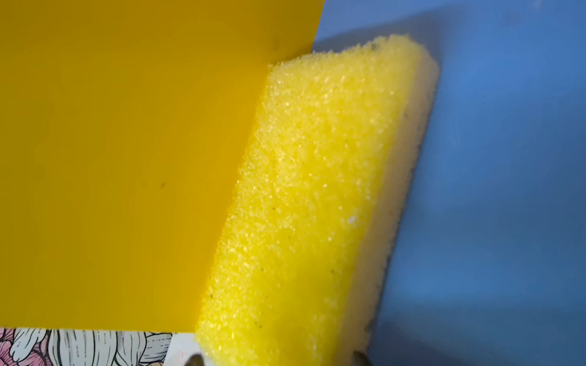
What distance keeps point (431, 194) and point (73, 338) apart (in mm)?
514

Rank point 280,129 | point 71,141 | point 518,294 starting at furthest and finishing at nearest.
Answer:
point 280,129, point 71,141, point 518,294

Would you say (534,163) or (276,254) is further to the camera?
(276,254)

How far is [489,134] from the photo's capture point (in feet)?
0.319

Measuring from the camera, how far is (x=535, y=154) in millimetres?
88

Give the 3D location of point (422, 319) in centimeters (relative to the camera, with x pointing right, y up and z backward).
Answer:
(3.6, -3.6, -9.7)

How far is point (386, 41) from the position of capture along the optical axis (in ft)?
0.356

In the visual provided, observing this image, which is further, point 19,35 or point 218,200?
point 218,200

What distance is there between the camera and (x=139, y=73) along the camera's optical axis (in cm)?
11.6

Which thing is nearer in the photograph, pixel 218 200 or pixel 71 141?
pixel 71 141

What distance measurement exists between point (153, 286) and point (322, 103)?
0.091 m

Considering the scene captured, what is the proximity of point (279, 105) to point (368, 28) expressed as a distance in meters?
0.049

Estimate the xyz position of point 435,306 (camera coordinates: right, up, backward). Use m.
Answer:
(0.039, -0.032, -0.095)

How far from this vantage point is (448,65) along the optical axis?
112 millimetres

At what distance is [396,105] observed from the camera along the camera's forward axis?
101mm

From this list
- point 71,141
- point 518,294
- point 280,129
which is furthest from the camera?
point 280,129

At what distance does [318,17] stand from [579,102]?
0.378 feet

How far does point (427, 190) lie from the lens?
0.106 meters

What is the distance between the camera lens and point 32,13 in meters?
0.095

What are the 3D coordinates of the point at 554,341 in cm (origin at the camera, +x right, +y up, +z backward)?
(5.6, -3.2, -7.6)

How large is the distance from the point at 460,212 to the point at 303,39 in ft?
0.346

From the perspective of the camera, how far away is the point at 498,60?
0.100 meters

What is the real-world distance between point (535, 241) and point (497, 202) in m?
0.012
